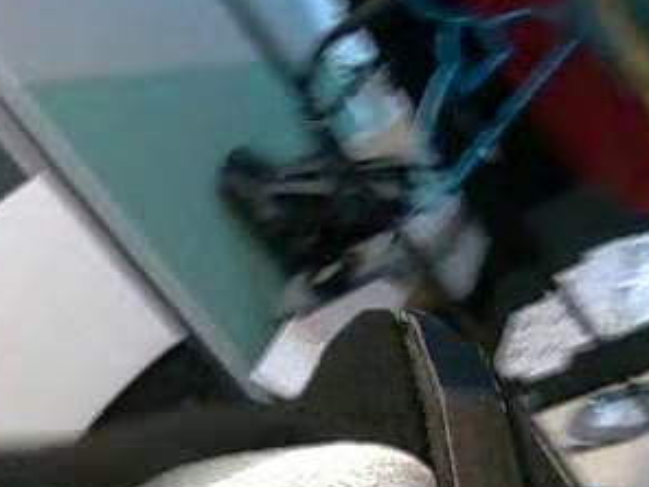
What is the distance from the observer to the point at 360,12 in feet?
2.781

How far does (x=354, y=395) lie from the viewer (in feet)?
0.265

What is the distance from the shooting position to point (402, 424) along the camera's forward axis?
77mm

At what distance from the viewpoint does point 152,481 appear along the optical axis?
0.074 metres

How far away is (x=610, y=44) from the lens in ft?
2.458

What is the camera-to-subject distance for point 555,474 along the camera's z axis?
0.081m

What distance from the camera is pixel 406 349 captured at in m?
0.090
